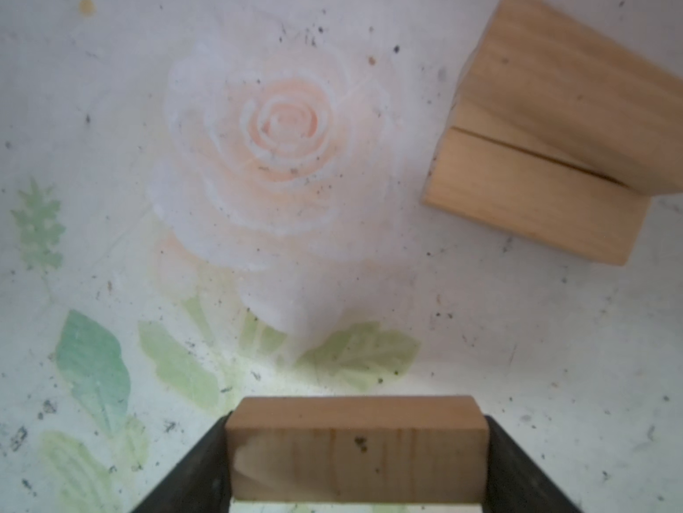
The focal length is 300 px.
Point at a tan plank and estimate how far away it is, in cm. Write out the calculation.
Pixel: (495, 185)
Opposite edges: (434, 164), (637, 232)
Size in the image = sqrt((637 - 434)^2 + (232 - 164)^2) = 214 px
Real size: about 7.5 cm
Distance from the camera = focal length * real size / size in the image = 300 * 7.5 / 214 = 10.5 cm
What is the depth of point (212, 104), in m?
0.116
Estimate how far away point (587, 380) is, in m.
0.125
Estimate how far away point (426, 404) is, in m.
0.094
